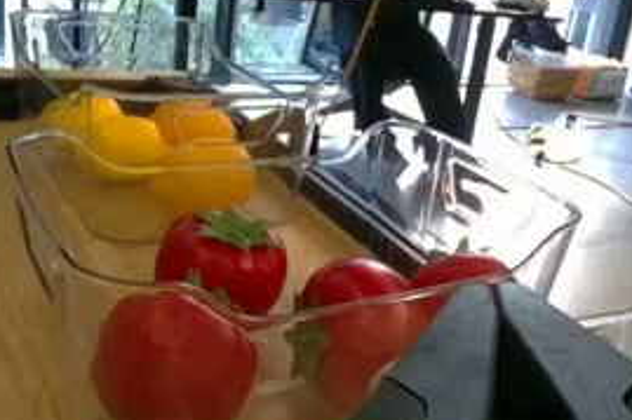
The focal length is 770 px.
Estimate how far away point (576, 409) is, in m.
0.068
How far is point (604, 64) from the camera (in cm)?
563.5
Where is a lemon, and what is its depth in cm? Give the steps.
Location: (207, 181)
Endpoints: (148, 187), (252, 167)
Span in the image = sqrt((252 - 148)**2 + (187 - 167)**2) = 106 px
Actual span ~ 7.2 cm
Depth = focal length * actual span / span in the image = 770 * 7.2 / 106 = 52.3 cm
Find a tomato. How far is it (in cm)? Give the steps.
Location: (222, 254)
Endpoints: (166, 234), (285, 277)
Span in the image = sqrt((285 - 166)**2 + (277 - 234)**2) = 127 px
Actual span ~ 6.4 cm
Depth = focal length * actual span / span in the image = 770 * 6.4 / 127 = 38.8 cm
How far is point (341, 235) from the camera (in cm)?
57.1
